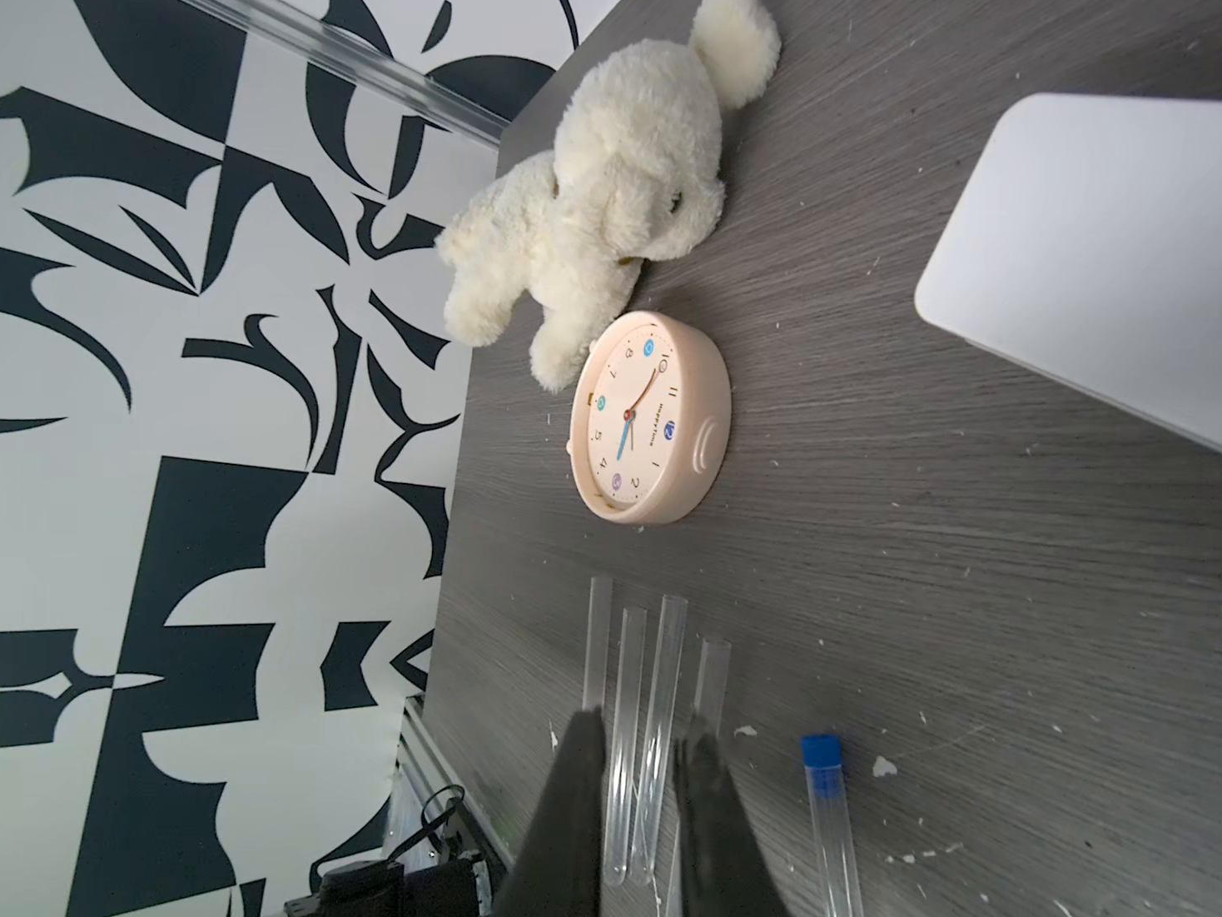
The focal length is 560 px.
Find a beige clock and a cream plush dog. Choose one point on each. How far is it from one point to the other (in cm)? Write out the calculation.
Beige clock: at (648, 432), depth ≈ 32.9 cm
Cream plush dog: at (608, 200), depth ≈ 30.0 cm
Offset across the image ≈ 11.9 cm
Depth offset = 32.9 - 30.0 = 2.9 cm
Straight-line distance = √(offset across the image² + depth offset²) = √(11.9² + 2.9²) = 12.2 cm
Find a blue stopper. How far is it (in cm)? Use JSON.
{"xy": [819, 748], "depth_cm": 23.5}
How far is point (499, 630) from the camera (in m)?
0.532
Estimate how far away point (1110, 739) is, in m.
0.174
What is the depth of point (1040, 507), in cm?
19.7
